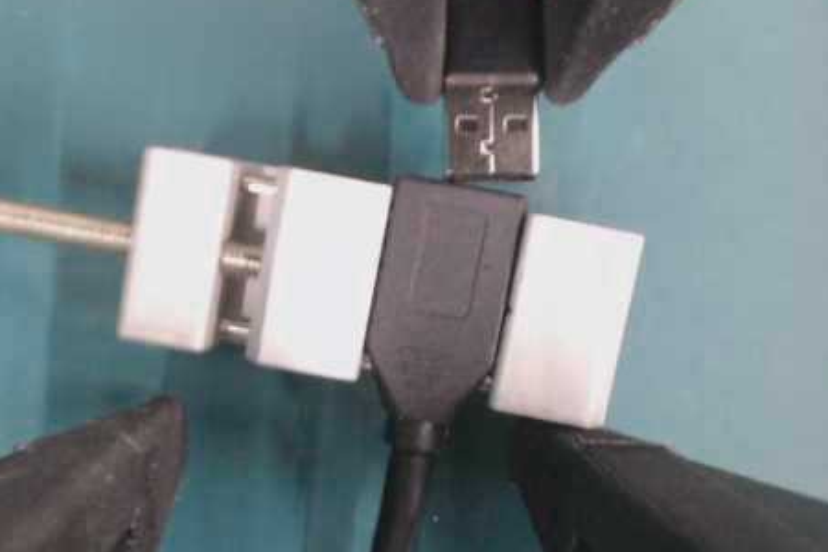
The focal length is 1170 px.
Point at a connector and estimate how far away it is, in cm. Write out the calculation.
Pixel: (495, 0)
Opposite edges: (448, 63), (541, 63)
Apparent size = 541 - 448 = 93 px
Physical size ~ 1.2 cm
Distance from the camera = focal length * physical size / apparent size = 1170 * 1.2 / 93 = 15.1 cm
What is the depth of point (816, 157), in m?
0.173
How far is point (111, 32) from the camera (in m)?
0.180
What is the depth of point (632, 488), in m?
0.123
